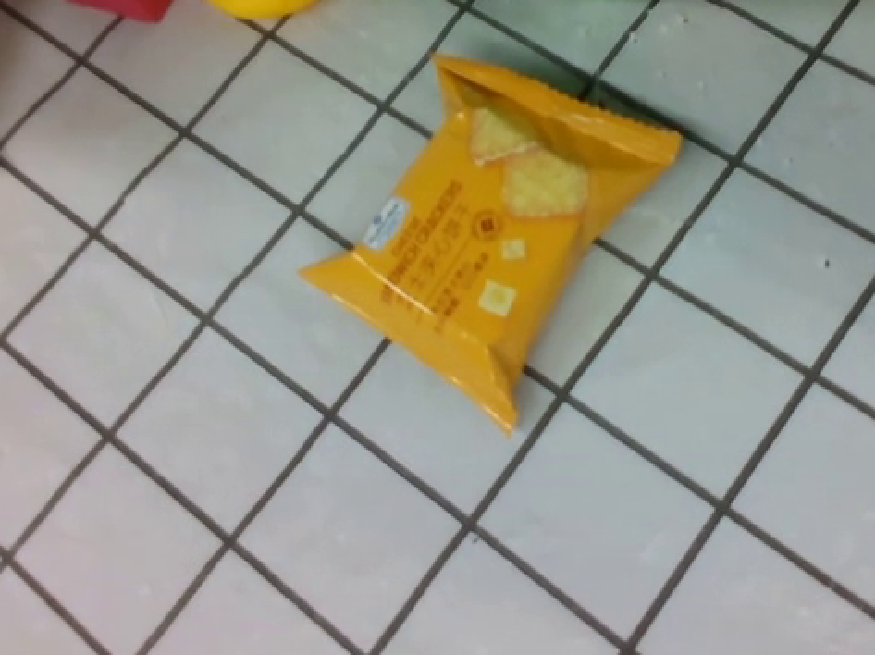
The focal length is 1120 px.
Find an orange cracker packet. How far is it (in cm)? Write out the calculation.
Position in the image: (459, 271)
Edges: (408, 348), (561, 93)
Size in the image = √((561 − 408)² + (348 − 93)²) = 297 px
Physical size ≈ 7.7 cm
Distance from the camera = focal length × physical size / size in the image = 1120 × 7.7 / 297 = 29.0 cm
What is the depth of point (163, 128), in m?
0.334
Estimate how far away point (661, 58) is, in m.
0.315
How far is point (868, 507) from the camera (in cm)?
26.0
